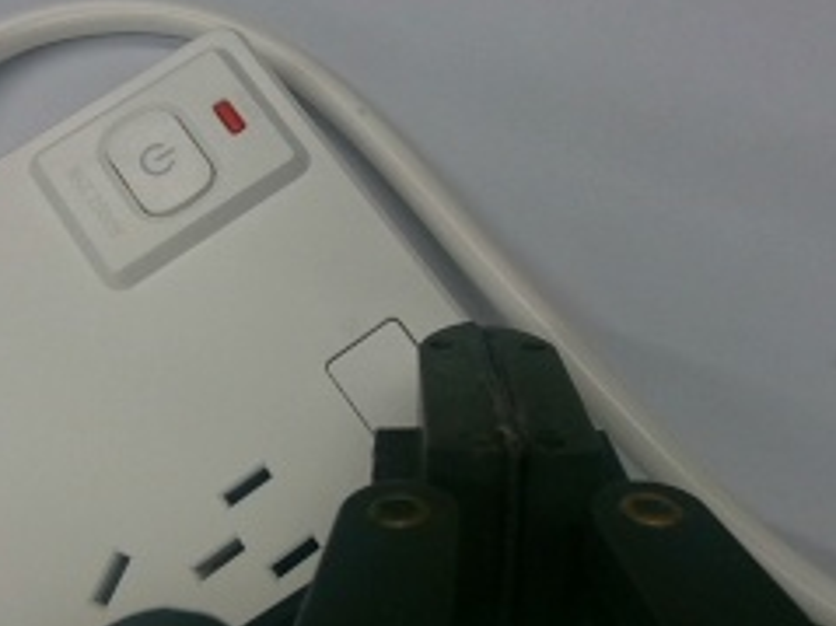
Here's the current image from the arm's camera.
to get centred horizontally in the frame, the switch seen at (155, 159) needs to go right.
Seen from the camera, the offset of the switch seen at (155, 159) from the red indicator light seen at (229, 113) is 1.1 cm left, 0.8 cm down and 0.3 cm back.
